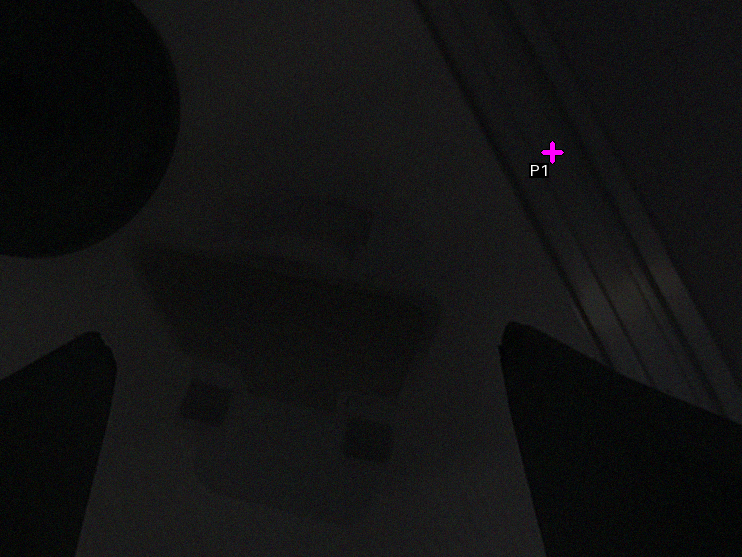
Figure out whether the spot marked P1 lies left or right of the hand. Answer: right
